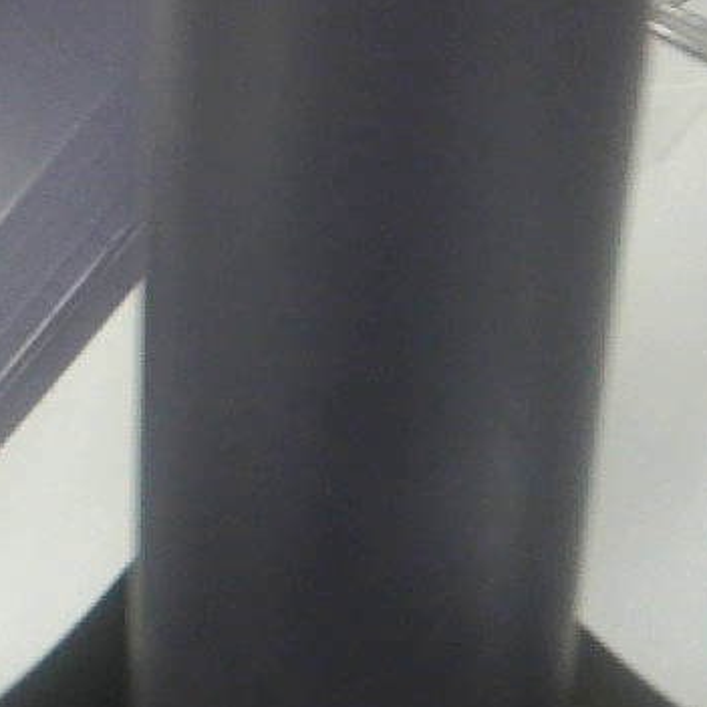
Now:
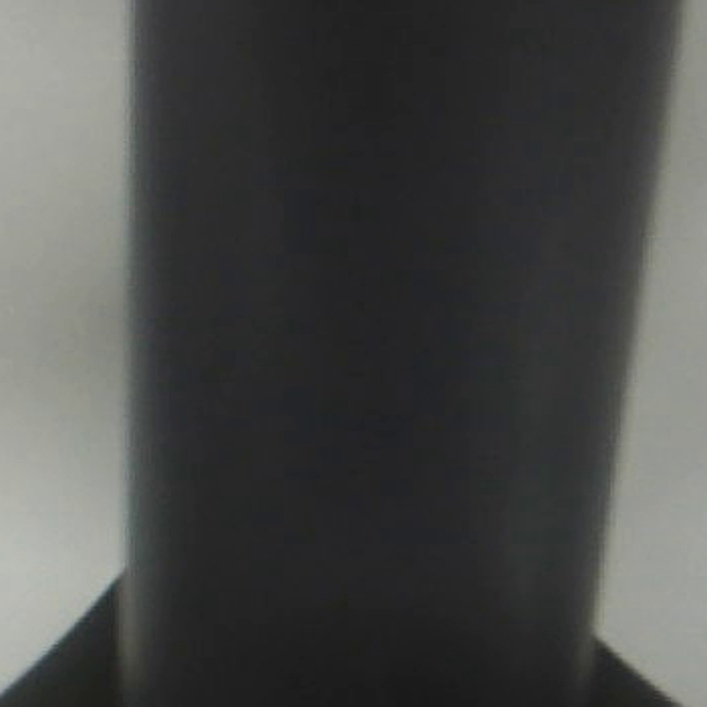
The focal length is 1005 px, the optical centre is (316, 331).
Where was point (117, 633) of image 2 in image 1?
on the gripper
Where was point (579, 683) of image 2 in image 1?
on the gripper
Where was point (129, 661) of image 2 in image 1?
on the gripper
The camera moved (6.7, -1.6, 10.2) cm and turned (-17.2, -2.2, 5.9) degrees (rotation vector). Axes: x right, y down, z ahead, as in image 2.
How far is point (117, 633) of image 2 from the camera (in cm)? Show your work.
Match in image 1: it moves with the camera, so can't triangulate
Depth by eye: about 8.9 cm
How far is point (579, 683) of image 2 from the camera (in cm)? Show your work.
Match in image 1: it moves with the camera, so can't triangulate
Depth by eye: about 8.2 cm
